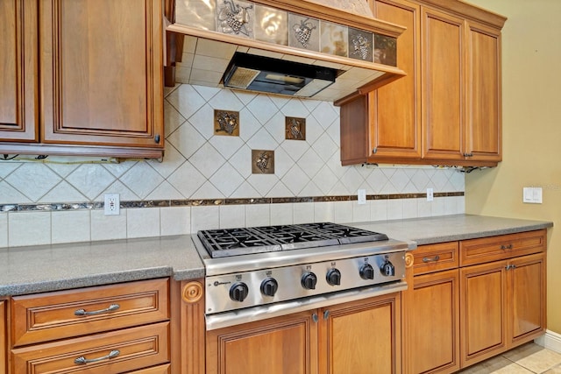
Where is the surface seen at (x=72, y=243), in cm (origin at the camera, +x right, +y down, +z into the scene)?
(-106, 29, 149)

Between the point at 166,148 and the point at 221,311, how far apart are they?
100cm

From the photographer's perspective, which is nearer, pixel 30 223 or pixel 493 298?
pixel 30 223

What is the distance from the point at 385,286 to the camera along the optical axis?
145 cm

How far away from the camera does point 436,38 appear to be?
2094 mm

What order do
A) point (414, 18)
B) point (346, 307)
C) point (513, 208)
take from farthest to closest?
point (513, 208) → point (414, 18) → point (346, 307)

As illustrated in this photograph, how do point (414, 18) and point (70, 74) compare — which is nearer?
point (70, 74)

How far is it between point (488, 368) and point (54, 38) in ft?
9.92

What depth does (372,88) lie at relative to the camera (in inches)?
70.6

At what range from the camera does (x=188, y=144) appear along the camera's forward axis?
1731 mm

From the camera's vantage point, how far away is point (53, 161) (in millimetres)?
1469

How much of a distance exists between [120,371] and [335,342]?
89 centimetres

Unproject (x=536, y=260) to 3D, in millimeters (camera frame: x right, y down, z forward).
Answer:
(1841, 531, 2096)

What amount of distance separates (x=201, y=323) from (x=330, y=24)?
148 centimetres

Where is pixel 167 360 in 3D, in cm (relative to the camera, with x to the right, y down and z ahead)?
(-43, 66, 111)

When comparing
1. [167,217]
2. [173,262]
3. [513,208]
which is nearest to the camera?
[173,262]

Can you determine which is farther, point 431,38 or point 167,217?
point 431,38

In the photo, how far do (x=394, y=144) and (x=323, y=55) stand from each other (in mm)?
857

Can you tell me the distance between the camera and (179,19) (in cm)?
118

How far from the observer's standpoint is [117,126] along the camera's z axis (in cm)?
129

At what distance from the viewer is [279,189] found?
1961 mm

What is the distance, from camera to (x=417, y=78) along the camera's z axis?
2.02m

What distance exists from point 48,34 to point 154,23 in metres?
0.42
